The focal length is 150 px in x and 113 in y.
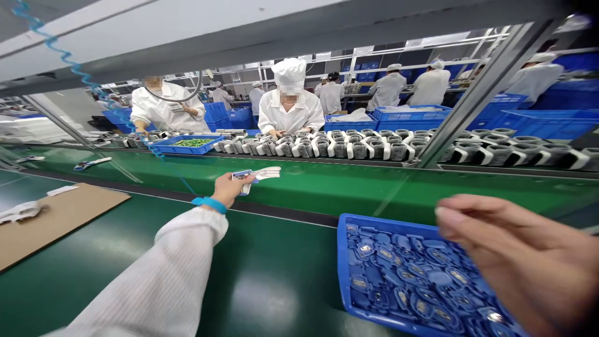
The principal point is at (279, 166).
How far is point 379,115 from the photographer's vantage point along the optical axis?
1624 millimetres

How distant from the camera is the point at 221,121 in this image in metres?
2.335

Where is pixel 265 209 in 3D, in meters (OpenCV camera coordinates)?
(-0.050, 0.206, 0.521)

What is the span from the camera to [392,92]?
98.91 inches

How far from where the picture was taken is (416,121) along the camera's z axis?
59.84 inches

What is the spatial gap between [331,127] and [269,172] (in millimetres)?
1547

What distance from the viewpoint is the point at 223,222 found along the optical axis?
28.7cm

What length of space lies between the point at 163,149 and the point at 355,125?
175.7cm

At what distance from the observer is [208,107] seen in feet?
6.813

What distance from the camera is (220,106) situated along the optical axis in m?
2.322

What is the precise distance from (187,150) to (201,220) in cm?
72.3

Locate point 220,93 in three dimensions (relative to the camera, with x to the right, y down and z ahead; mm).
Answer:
(-1360, -2221, 3364)

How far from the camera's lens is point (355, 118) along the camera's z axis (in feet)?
5.567

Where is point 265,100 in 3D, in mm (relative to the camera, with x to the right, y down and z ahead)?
(-96, -588, 984)

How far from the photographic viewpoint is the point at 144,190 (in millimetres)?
605
